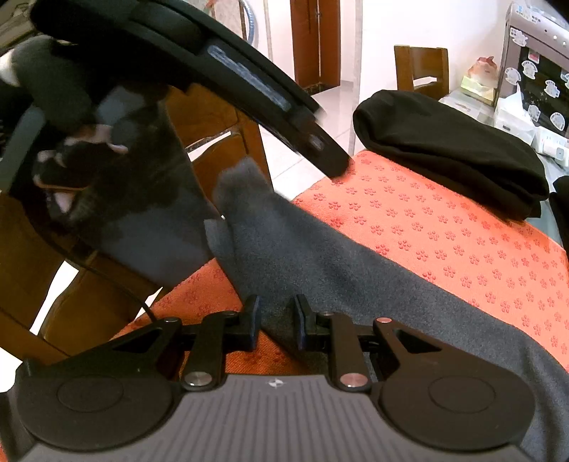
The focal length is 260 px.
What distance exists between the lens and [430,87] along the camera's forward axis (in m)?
0.59

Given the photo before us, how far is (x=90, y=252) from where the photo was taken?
0.731 ft

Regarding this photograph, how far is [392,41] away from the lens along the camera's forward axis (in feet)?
2.38

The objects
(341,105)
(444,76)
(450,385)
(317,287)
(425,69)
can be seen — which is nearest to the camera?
(450,385)

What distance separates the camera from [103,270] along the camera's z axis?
0.755 ft

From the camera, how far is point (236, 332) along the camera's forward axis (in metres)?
0.09

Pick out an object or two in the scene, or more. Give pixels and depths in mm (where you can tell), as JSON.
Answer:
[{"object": "orange flower-print mat", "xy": [444, 227], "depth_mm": 216}, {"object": "oven-like cabinet", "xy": [536, 67]}, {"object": "dark grey garment", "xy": [355, 280], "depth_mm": 157}]

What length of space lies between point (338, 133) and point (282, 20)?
4.354 feet

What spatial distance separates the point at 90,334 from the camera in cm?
20.5

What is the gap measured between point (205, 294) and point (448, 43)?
1031mm

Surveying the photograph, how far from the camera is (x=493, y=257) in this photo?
0.19 meters

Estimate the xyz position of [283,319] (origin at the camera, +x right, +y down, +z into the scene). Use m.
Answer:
(0.005, 0.048, 0.151)

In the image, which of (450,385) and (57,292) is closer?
(450,385)

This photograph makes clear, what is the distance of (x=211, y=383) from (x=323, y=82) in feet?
12.43

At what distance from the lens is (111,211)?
0.20 meters

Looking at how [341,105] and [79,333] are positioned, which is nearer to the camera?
[79,333]

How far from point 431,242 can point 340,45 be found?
3.57 m

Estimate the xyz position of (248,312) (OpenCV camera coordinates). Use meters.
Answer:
(-0.011, 0.030, 0.104)
